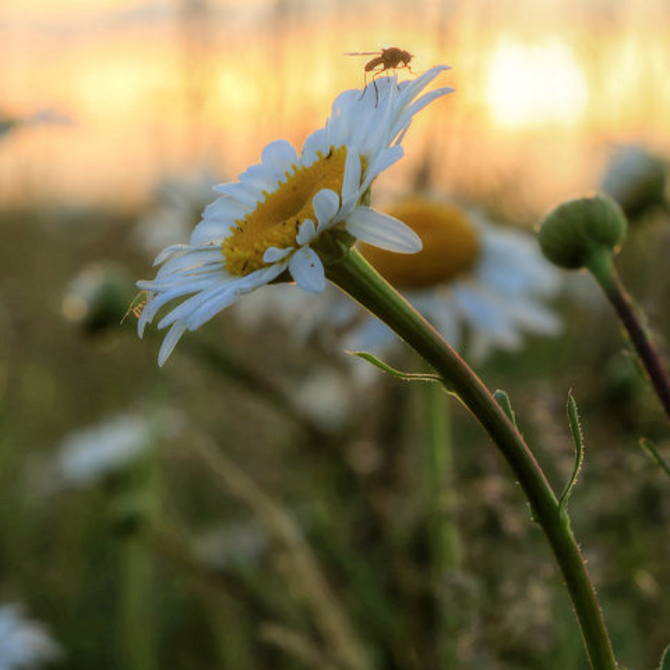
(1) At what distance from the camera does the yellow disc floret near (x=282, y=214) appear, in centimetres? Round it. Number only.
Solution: 21
